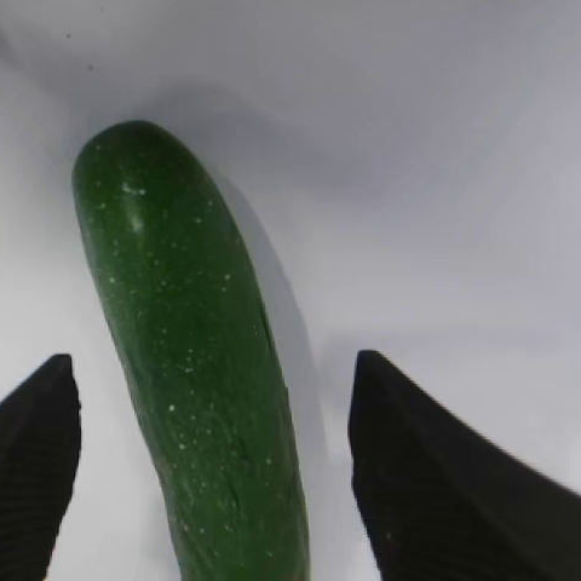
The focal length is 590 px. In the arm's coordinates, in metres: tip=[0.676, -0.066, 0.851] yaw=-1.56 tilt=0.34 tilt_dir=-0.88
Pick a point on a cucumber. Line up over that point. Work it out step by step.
Cucumber: pixel (193, 351)
Spot straight below the gripper: (186, 353)
Offset right in the image: about 0.001 m
Offset up in the image: about 0.000 m
Image right, in the arm's axes = (cos(yaw), sin(yaw)) = (cos(-1.56), sin(-1.56)) = (0.011, -1.000)
Image up, in the arm's axes = (-sin(yaw), cos(yaw)) = (1.000, 0.011)
Move = offset right * image right + offset up * image up = 0.001 * (0.011, -1.000) + 0.000 * (1.000, 0.011) = (0.000, -0.001) m
Goal = tip + move = (0.676, -0.066) + (0.000, -0.001) = (0.676, -0.067) m
Distance to move = sqrt(0.000^2 + (-0.001)^2) = 0.001 m
Already lined up (within 0.02 m)? 0.001 < 0.02, so yes
